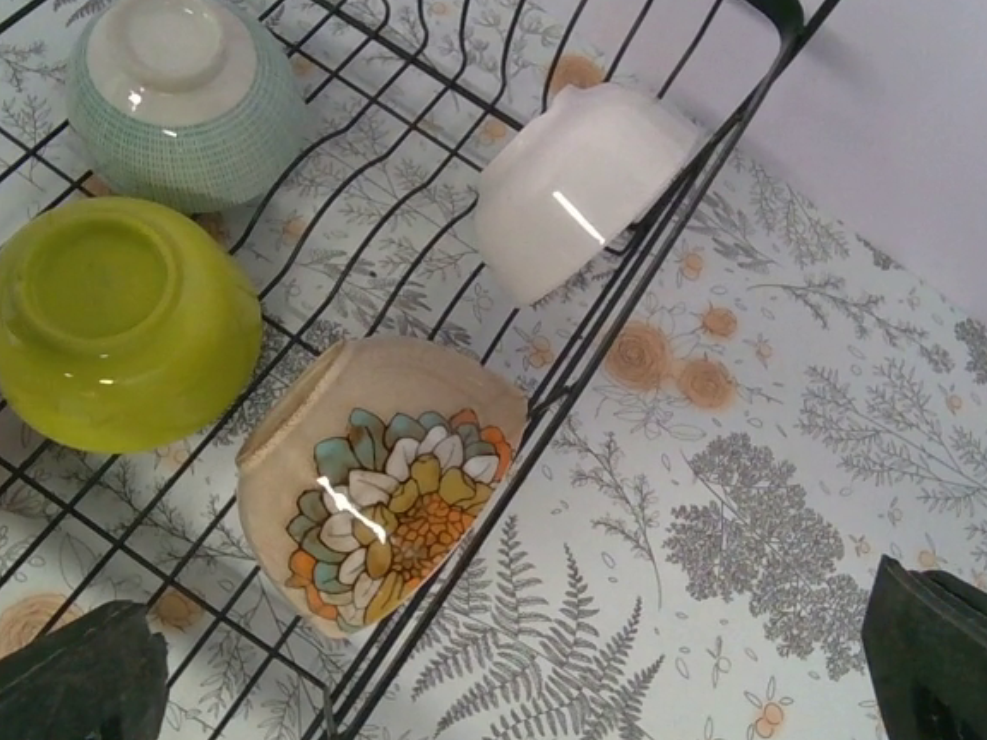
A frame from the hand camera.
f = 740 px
Laying a cloth over one half of the frame, right or left, which half leaves the yellow-green bowl at pixel column 119, row 302 covered?
(A) left
(B) right
A
If someone accidentally deleted half the image and the yellow-green bowl at pixel column 119, row 302 survived, which half went, left or right?
(A) left
(B) right
B
